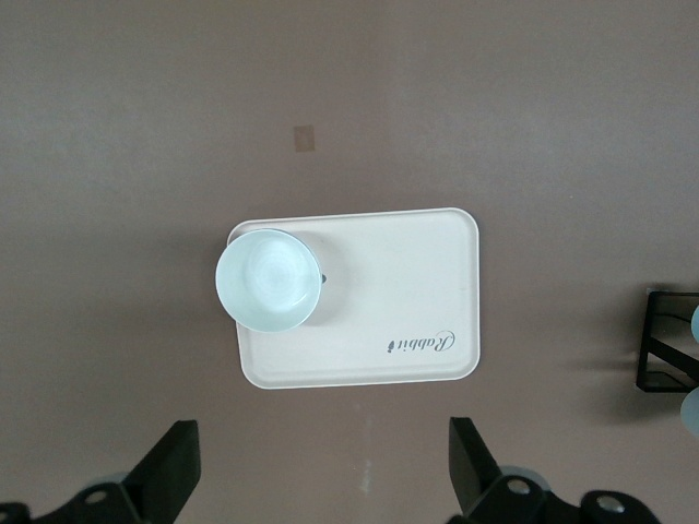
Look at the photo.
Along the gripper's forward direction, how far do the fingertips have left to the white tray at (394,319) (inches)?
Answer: 14.7 inches.
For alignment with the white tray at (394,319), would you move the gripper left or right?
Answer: Right.
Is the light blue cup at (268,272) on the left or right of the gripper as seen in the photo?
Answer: Left.
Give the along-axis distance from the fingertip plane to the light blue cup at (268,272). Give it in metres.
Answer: 0.355 metres.
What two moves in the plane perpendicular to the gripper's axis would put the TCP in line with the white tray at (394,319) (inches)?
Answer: Right 2.5 inches / down 1.5 inches.
